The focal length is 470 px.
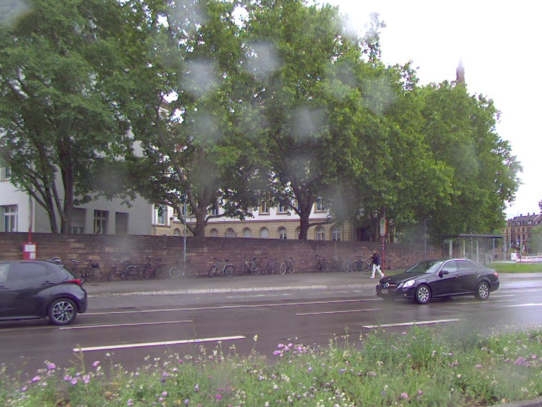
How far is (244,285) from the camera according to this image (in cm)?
2055

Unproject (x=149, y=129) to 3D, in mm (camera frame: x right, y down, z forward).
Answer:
(-5355, -3086, 20864)

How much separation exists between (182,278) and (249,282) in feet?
12.9

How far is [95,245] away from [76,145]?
6157 millimetres

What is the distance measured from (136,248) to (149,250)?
739 mm

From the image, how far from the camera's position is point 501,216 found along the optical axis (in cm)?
5659

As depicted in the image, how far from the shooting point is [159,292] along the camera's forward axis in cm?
1864

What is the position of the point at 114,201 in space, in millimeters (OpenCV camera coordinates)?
(-11369, -92, 34211)

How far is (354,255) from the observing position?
36.6m

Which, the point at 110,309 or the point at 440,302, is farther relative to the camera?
the point at 110,309

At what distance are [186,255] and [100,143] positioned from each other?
29.1 ft

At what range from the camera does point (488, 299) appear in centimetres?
1640

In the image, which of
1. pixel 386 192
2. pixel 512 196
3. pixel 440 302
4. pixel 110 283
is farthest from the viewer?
pixel 512 196

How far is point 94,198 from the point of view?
3245 cm

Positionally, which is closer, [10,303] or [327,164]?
[10,303]

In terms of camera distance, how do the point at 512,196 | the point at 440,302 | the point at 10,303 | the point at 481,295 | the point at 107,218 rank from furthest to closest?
the point at 512,196, the point at 107,218, the point at 481,295, the point at 440,302, the point at 10,303

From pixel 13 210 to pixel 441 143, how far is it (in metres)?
30.1

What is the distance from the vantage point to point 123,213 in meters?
35.3

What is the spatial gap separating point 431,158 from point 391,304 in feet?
59.7

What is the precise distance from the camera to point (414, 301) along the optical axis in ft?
49.7

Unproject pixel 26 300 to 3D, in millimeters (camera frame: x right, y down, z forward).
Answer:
(-5407, 2057, 10266)

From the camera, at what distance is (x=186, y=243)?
25.8 meters

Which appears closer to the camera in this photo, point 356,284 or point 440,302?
point 440,302
